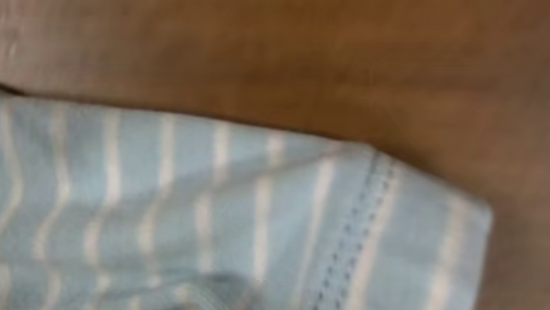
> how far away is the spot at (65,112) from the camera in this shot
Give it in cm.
9cm.
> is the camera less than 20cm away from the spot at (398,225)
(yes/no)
Yes.
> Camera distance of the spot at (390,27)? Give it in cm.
9cm.
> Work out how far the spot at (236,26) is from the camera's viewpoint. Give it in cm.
9cm.
